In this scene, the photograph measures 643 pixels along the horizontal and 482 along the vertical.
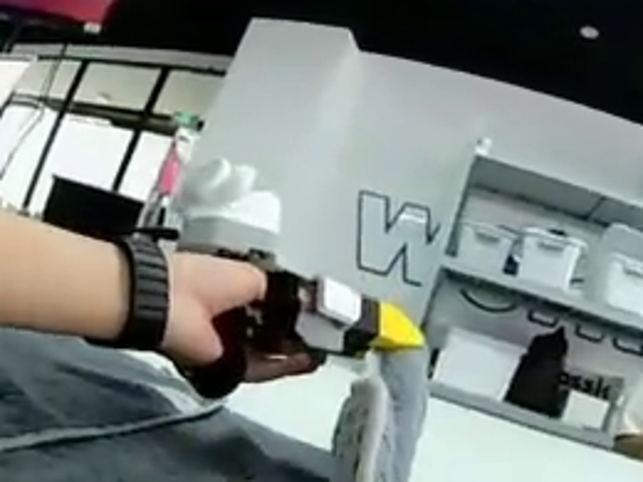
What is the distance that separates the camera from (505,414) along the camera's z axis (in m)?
2.064

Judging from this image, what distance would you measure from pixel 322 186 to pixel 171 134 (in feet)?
5.041

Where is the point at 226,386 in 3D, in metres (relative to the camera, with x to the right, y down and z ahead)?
(-0.060, 0.090, 0.313)

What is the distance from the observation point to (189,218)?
339 millimetres

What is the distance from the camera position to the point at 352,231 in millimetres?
3085

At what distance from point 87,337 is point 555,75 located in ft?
10.641

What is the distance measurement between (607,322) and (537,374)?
51.6 cm

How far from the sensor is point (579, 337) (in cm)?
265.0

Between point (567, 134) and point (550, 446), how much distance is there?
2.499 meters

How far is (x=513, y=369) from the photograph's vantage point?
2.415 meters

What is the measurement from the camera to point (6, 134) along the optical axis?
4.458 meters

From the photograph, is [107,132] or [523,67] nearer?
[523,67]

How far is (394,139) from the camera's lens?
10.327 feet

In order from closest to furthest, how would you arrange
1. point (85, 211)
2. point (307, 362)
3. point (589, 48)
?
point (307, 362) → point (589, 48) → point (85, 211)

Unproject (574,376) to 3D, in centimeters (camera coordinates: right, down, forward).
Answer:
(139.2, 72.9, 256.0)

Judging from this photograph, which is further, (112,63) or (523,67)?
(112,63)

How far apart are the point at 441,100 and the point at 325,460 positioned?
120.06 inches

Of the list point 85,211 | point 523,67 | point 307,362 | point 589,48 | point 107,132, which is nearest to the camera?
point 307,362

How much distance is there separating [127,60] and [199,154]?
1.907 meters

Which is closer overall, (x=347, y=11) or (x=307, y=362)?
(x=307, y=362)

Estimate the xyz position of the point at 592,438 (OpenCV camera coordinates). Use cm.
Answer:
(118.0, 84.5, 193.9)

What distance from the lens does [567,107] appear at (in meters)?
2.953

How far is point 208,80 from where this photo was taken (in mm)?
4030
